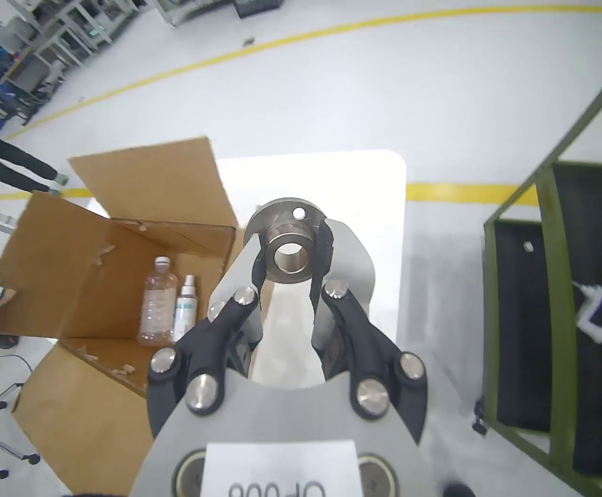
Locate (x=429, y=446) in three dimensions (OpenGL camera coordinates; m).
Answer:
(0.463, -0.706, -0.704)

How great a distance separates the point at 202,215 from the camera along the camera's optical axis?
325 millimetres

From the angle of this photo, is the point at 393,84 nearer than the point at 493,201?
No

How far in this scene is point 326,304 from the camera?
0.271 ft

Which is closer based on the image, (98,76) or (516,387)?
(516,387)

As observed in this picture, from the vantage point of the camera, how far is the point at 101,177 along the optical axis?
13.75 inches

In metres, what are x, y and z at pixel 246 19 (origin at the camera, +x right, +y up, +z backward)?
(-0.489, 2.255, -2.176)

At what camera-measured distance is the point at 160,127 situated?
6.225 feet

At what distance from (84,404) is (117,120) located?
9.286 feet

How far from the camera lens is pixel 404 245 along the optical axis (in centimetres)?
97.5

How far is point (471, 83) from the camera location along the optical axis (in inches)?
45.87

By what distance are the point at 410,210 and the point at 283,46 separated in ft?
5.797

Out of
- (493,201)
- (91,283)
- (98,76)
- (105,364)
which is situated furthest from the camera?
(98,76)

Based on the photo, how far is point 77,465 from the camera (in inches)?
8.96

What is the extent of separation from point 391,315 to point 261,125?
1.529 metres

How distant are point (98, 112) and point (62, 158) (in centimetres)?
65.6

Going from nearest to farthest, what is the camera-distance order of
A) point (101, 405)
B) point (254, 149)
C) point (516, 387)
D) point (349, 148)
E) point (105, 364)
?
point (101, 405), point (105, 364), point (516, 387), point (349, 148), point (254, 149)

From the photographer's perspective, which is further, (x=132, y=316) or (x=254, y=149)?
(x=254, y=149)

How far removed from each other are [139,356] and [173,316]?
0.287 feet

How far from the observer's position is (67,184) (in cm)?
201.6

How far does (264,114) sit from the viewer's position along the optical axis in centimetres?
156.4

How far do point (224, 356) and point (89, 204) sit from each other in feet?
3.274

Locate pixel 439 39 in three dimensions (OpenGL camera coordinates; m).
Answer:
(0.953, 1.303, -1.345)
